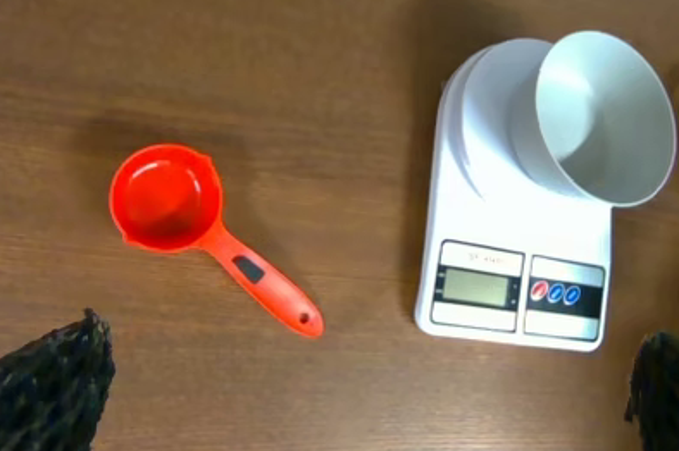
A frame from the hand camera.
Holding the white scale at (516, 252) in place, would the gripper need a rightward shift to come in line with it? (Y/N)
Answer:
Y.
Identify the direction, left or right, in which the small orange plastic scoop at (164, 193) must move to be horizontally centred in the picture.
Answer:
Right.
